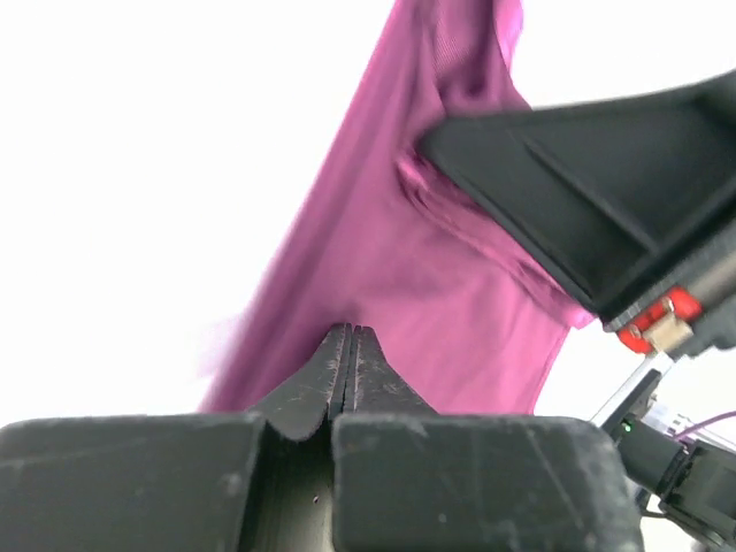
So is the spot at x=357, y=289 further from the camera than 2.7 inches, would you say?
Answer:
Yes
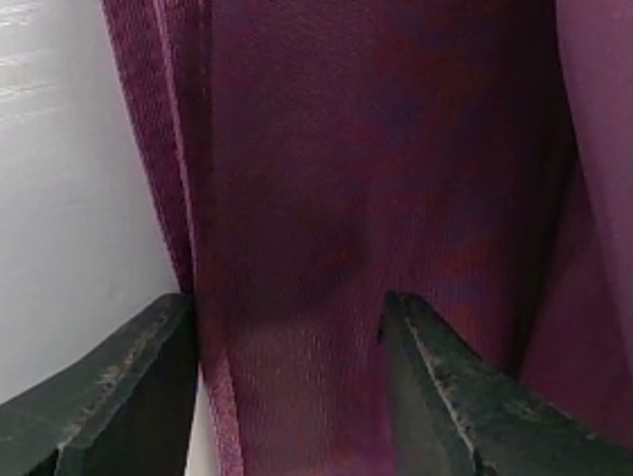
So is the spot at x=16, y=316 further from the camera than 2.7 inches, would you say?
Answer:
Yes
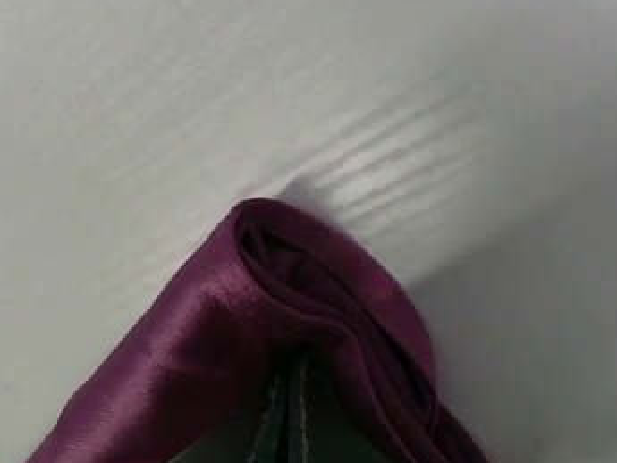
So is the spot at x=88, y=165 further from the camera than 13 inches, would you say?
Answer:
No
